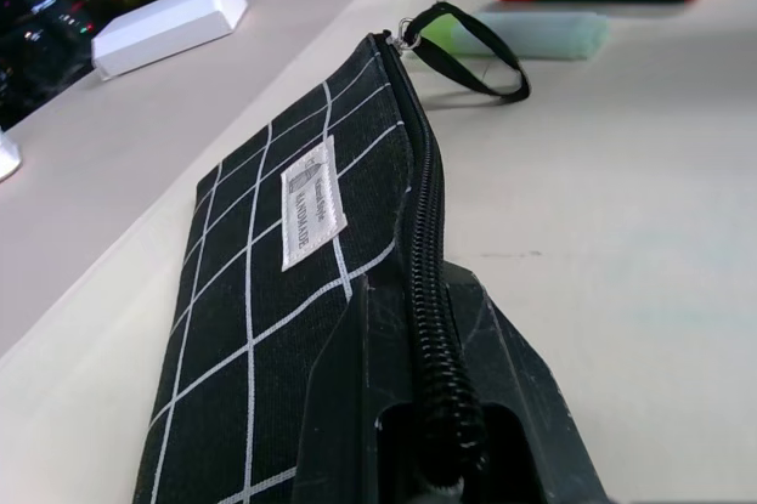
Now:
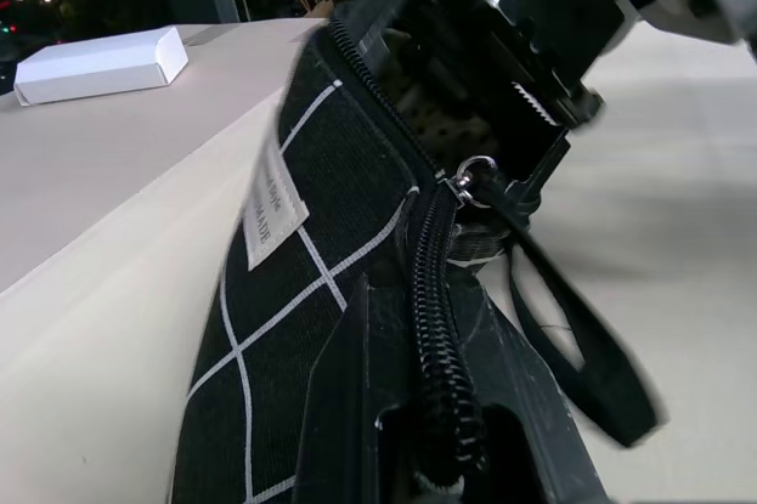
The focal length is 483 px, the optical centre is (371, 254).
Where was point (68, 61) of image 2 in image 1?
[137, 26]
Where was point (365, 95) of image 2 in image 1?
moved
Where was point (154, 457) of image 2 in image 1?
hidden
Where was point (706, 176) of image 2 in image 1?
out of view
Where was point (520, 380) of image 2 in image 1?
on the gripper
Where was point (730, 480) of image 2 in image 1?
out of view
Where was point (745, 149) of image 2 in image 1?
out of view
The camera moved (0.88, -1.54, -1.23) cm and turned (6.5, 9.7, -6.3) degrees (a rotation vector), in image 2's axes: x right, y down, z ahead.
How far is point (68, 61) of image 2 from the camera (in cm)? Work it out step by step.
Same point in image 1: (137, 26)
Lens distortion: small
Without the rotation = (137, 26) rotated by (-6.5, -9.7, 6.3) degrees = (68, 42)
Parallax in y = 42 - 61 = -19 px
Pixels from centre = 42 - 254 = -212 px
Depth = (focal length × move down - pixels from centre × move ahead) / parallax = (483 × (-1.54) - (-212) × (-1.23)) / (-19) = (-743.82 - 260.76) / (-19) = -1004.58 / (-19) = 52.9 cm
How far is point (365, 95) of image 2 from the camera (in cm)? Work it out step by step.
Same point in image 1: it moved, so can't triangulate
Estimated depth ≈ 11.5 cm
